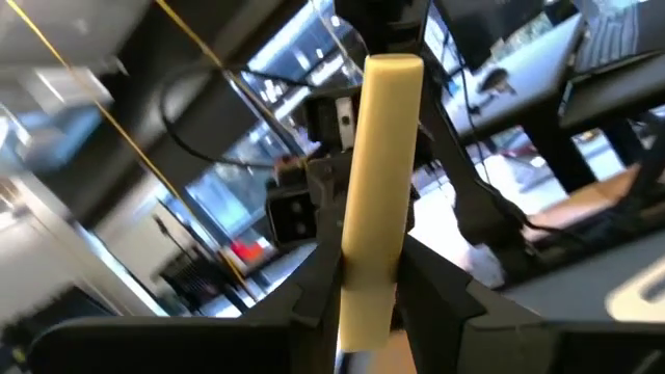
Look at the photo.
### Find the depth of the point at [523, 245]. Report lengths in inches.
About 20.8 inches

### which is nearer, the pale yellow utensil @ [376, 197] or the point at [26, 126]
The pale yellow utensil @ [376, 197]

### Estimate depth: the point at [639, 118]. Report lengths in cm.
About 69.2 centimeters

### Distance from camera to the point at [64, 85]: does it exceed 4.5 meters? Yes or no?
No

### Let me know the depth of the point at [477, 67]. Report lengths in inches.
About 29.4 inches

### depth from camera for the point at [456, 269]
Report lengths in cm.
About 8.0 centimeters

